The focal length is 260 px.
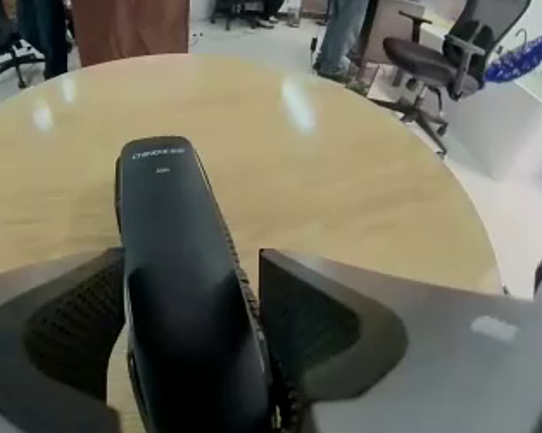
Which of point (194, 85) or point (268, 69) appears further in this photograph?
point (268, 69)

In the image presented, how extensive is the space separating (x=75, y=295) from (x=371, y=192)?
0.855ft

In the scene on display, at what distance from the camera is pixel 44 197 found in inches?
6.83

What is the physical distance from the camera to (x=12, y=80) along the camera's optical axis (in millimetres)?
1216

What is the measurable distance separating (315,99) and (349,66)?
2.098 m

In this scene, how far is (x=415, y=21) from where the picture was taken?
1.378 m

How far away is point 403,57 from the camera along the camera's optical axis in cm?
125.2

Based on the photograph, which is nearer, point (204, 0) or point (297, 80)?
point (297, 80)

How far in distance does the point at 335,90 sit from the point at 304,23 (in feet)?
12.809

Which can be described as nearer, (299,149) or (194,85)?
(299,149)

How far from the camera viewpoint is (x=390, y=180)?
283mm

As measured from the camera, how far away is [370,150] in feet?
1.003

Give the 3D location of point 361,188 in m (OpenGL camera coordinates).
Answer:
(0.090, 0.024, -0.268)

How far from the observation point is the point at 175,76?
1.081 ft

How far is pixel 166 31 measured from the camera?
2.103ft

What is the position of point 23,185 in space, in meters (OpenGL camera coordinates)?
(-0.222, 0.012, -0.171)

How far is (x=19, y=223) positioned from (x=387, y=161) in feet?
1.221

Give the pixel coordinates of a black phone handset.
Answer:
[185, 316]
